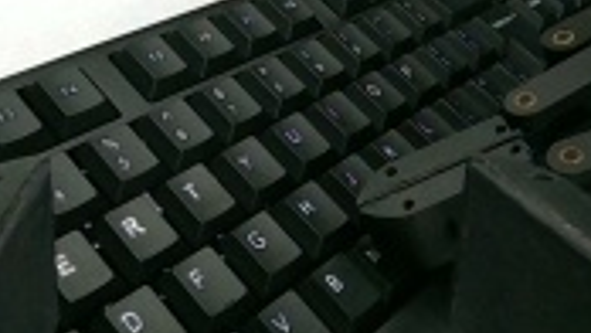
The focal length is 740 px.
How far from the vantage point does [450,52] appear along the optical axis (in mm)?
255

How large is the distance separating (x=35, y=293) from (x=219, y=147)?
0.103 metres

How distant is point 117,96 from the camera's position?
0.622 ft

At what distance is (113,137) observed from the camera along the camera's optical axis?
17.6 centimetres

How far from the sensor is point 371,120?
0.222 metres

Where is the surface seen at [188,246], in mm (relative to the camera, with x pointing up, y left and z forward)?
(-19, 25, 171)

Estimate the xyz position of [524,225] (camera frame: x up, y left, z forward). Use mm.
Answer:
(-7, -26, 91)

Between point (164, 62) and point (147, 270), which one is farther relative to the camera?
point (164, 62)

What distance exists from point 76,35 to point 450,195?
0.408ft

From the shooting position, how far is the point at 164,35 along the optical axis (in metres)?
0.209

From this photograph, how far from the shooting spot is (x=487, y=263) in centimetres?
9.9

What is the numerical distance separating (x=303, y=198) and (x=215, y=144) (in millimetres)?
27

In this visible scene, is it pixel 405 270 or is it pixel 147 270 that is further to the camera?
pixel 405 270

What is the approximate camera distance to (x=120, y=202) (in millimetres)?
170

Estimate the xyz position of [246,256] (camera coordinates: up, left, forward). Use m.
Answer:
(-0.021, 0.012, 0.171)

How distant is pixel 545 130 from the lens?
0.194 metres

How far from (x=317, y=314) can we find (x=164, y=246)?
3.9cm

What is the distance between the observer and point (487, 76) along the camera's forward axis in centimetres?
25.6

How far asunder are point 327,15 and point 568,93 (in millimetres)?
86

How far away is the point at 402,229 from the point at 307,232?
0.89 inches
